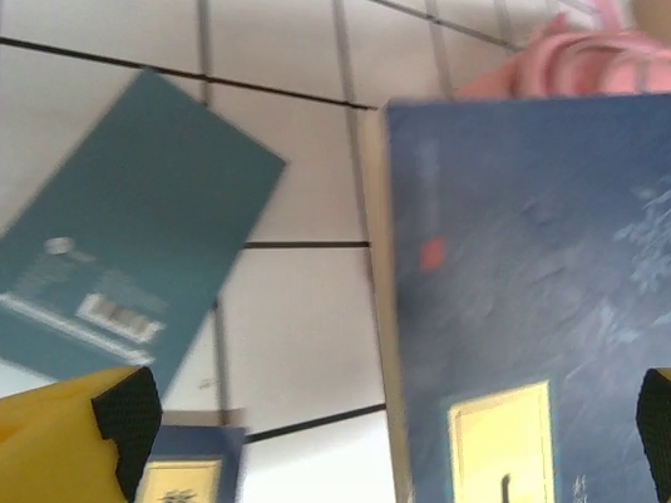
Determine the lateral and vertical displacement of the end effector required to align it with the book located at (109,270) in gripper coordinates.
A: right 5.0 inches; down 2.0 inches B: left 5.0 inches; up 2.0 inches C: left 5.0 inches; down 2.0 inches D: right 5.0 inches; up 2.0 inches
C
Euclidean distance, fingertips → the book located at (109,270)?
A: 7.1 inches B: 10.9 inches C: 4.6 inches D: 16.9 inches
A
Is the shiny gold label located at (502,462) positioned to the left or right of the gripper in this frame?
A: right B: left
A
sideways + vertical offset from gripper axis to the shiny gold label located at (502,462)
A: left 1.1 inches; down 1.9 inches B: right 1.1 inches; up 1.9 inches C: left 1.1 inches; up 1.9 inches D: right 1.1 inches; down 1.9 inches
D
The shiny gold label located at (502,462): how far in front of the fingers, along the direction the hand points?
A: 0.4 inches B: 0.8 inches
B
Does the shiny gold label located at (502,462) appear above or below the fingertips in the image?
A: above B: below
B
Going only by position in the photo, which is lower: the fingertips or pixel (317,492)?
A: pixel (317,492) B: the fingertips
A
